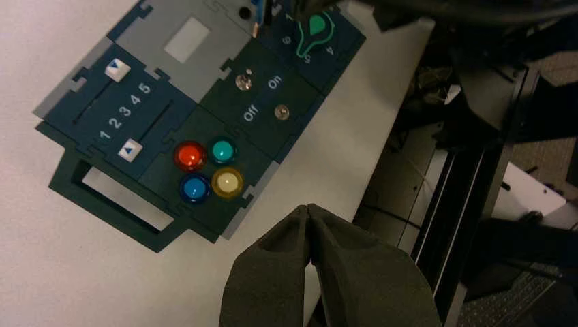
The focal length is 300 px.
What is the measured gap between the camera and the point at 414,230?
1.839 ft

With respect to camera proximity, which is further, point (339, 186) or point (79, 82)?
point (339, 186)

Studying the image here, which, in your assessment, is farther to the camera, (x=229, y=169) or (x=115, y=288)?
(x=115, y=288)

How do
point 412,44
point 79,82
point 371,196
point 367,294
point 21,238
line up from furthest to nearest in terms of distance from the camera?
point 371,196, point 412,44, point 21,238, point 79,82, point 367,294

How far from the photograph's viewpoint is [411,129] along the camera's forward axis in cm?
69.9

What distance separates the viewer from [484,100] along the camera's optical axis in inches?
15.76

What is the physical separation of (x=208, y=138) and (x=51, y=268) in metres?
0.24

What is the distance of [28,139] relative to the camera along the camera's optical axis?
34.2 cm

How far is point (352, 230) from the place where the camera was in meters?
0.10

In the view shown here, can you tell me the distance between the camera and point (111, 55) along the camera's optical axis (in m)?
0.29

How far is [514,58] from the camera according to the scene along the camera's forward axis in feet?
1.36

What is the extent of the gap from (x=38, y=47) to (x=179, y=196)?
0.858 feet

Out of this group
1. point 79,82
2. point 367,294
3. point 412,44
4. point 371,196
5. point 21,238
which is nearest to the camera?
point 367,294

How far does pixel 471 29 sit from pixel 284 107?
10.94 inches

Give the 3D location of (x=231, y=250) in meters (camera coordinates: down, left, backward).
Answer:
(0.116, 0.077, -0.400)

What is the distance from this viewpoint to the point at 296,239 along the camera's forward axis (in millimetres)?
97

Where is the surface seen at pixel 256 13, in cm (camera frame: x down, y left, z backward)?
(-17.1, 3.6, -33.2)

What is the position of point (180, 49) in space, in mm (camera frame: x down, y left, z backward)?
(-123, 114, -311)

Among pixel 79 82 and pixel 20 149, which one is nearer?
pixel 79 82

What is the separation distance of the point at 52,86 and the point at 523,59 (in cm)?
62.0

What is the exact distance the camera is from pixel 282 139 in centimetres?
33.7

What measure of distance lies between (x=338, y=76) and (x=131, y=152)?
0.24m

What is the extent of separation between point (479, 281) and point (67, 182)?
18.66 inches
